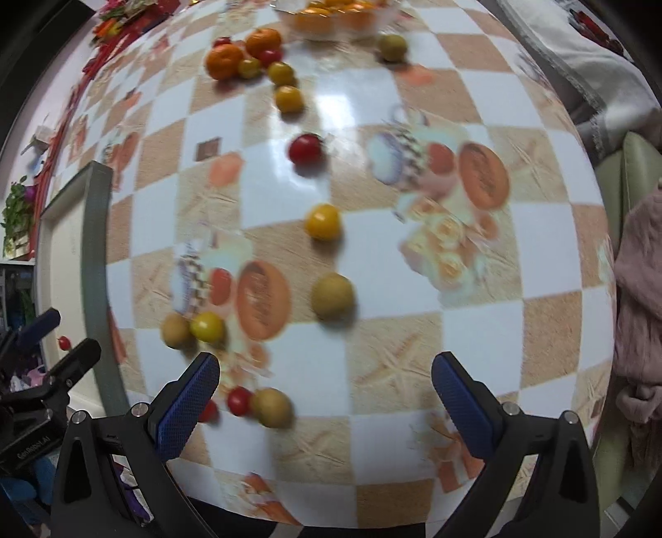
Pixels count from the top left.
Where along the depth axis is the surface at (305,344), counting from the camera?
about 6.2 inches
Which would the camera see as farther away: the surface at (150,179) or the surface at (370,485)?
the surface at (150,179)
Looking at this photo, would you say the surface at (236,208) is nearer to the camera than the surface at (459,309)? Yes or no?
no
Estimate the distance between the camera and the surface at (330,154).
about 6.1 inches
